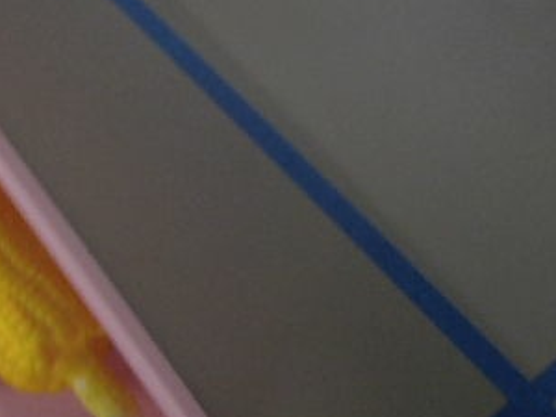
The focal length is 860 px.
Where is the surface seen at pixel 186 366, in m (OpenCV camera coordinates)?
(-0.036, 0.061, 0.334)

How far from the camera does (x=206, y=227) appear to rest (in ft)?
1.15

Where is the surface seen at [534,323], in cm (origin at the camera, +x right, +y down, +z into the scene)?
(9.2, 4.1, 32.1)

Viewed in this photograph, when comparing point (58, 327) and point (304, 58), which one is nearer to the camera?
point (58, 327)

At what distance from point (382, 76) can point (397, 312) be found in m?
0.10

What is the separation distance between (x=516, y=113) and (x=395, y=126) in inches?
1.82

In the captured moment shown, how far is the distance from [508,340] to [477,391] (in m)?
0.02

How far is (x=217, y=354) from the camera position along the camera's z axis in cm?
33.4

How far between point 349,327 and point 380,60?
0.369 ft

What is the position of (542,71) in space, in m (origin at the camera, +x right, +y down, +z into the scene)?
(0.104, -0.054, 0.350)

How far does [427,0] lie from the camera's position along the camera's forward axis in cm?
36.7

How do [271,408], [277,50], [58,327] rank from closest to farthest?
[58,327]
[271,408]
[277,50]

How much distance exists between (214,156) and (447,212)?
0.10m

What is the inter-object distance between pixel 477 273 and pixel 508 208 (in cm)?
2.8

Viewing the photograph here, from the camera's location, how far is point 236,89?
368 mm

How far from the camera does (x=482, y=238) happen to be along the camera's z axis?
33.3 cm

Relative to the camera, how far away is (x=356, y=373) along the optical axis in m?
0.33

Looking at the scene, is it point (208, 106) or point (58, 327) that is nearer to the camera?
point (58, 327)

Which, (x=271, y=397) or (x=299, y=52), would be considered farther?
(x=299, y=52)

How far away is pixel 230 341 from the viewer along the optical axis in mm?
334

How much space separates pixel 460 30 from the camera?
1.183 ft

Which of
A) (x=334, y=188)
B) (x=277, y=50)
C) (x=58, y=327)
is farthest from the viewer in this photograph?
(x=277, y=50)

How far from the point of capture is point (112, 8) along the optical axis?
0.39 m
